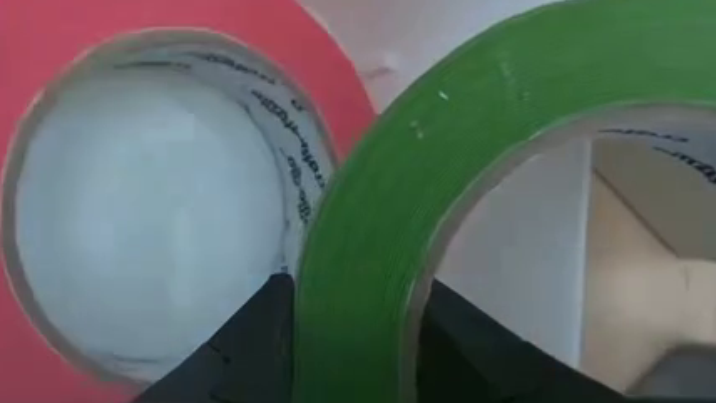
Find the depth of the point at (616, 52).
about 8.9 cm
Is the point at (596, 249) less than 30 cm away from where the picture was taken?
yep
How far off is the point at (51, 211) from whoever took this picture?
about 13.9 cm
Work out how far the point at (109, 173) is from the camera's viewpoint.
about 14.8 cm
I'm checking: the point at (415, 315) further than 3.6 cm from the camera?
yep
